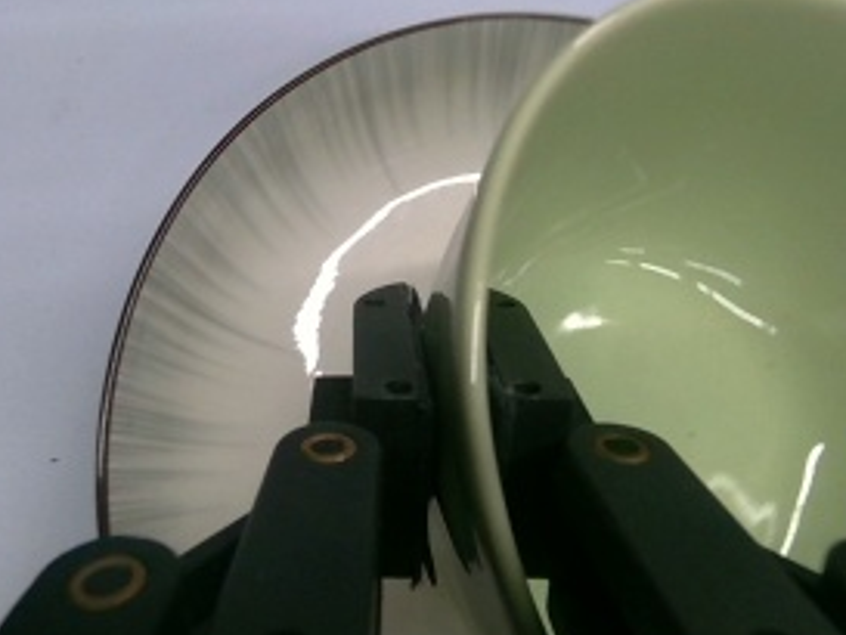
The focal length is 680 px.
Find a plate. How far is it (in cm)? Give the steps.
Pixel: (323, 202)
Endpoints: (99, 487), (488, 17)
Size in pixels = √((488 - 99)² + (487 - 17)²) = 610 px
Real size ≈ 12.3 cm
Distance = focal length × real size / size in pixels = 680 × 12.3 / 610 = 13.7 cm
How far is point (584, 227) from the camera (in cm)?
12.8
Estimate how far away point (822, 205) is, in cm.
11.1
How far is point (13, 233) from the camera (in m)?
0.15
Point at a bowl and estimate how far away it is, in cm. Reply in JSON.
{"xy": [745, 215], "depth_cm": 12.0}
